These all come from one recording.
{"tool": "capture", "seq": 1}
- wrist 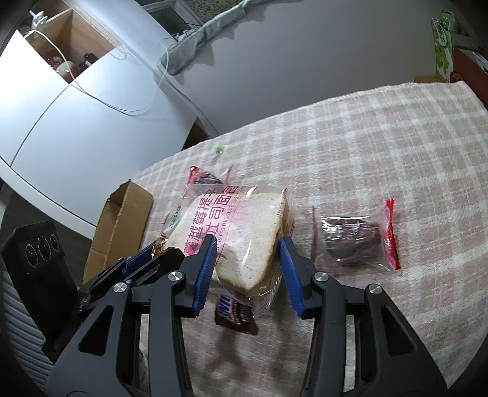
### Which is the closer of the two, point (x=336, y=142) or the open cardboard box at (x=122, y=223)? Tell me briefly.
That's point (x=336, y=142).

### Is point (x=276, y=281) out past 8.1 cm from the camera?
Yes.

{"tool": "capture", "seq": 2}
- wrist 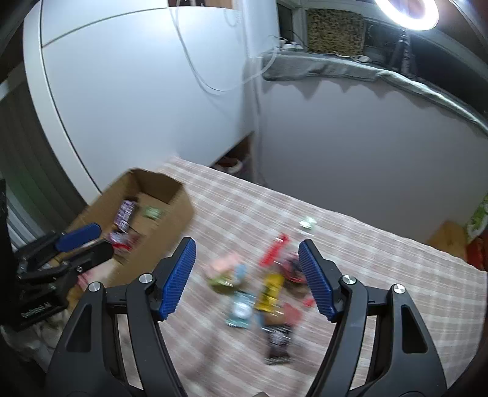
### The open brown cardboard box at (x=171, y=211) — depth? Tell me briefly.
It's 23.5 cm away.

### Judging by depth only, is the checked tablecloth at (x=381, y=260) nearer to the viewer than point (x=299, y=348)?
No.

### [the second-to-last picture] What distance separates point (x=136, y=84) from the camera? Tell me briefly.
53.7 cm, roughly.

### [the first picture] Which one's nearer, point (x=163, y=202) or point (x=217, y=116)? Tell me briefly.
Looks like point (x=163, y=202).

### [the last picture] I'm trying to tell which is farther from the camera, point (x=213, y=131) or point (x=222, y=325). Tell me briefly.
Point (x=213, y=131) is farther.

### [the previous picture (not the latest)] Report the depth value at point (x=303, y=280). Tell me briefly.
7.5 cm or so.

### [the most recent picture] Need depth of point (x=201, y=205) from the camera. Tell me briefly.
Somewhere near 31.8 cm.

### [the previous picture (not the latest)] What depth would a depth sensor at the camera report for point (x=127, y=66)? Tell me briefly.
Looks like 49.2 cm.

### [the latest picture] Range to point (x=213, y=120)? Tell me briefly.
55.9 cm or so.

